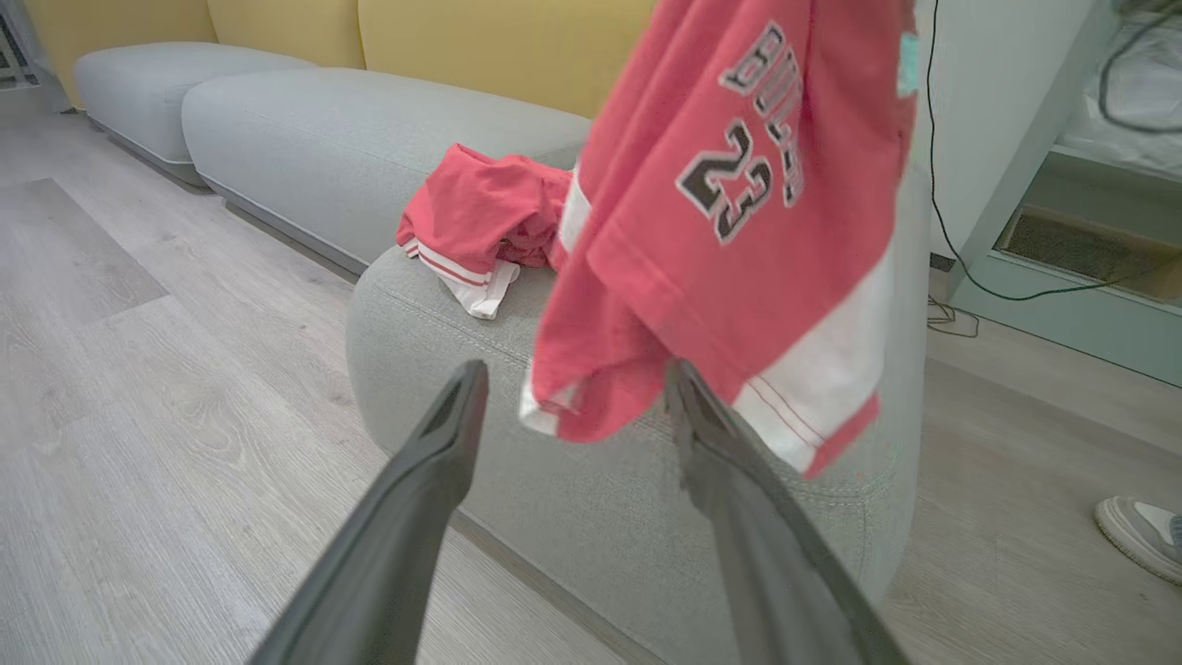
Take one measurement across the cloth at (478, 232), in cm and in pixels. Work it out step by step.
Real span ≈ 13.2 cm
Opposite edges: (443, 280), (532, 160)
Span in pixels = √((532 − 443)² + (280 − 160)²) = 149 px
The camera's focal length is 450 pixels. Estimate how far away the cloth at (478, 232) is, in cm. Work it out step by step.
Distance = focal length × real span ÷ span in pixels = 450 × 13.2 ÷ 149 = 39.9 cm
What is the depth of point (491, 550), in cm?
58.3
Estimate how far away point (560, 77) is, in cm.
115.2
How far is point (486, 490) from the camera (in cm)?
44.3
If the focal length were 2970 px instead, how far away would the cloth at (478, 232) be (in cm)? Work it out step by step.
Distance = focal length × real span ÷ span in pixels = 2970 × 13.2 ÷ 149 = 263.1 cm
